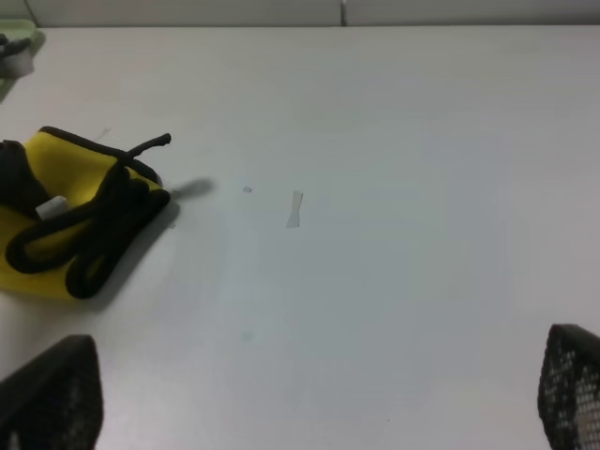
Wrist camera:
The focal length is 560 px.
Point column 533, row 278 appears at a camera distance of 38 cm.
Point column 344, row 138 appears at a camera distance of 49 cm.
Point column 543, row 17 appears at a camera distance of 56 cm.
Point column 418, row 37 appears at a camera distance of 58 cm.
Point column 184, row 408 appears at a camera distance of 35 cm.
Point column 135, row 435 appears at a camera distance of 34 cm.
